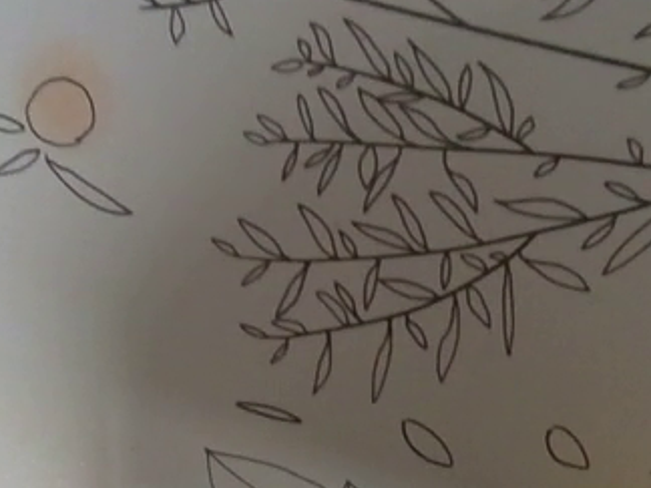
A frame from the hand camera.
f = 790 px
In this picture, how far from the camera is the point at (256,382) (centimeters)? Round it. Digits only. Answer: 9
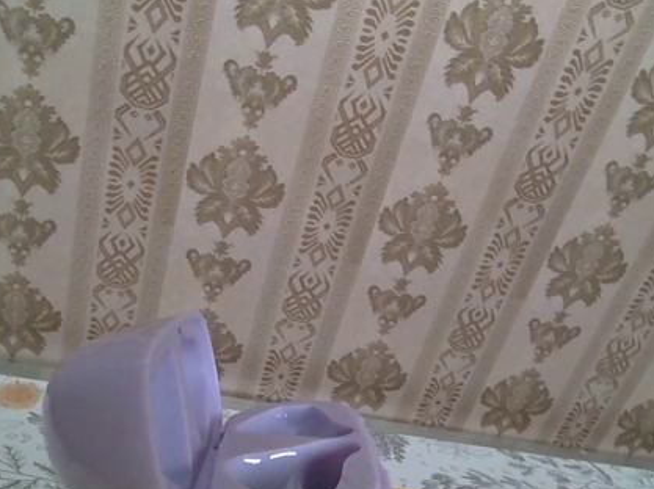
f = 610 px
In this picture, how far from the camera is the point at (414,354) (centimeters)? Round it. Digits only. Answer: 51
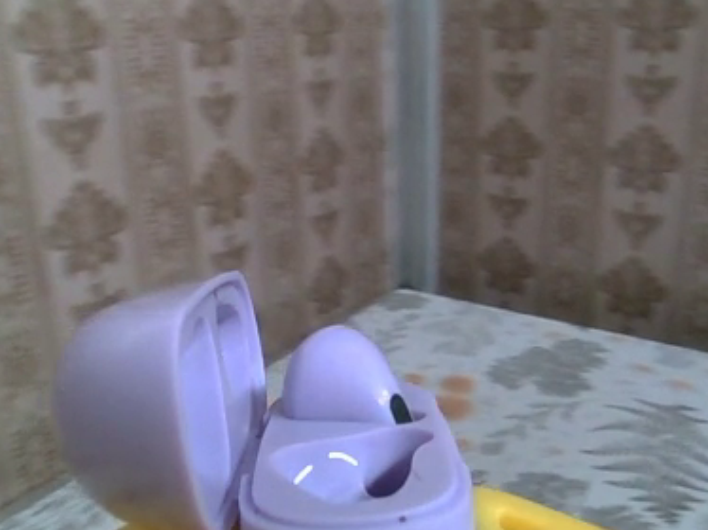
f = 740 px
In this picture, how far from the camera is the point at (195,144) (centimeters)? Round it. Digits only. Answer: 61
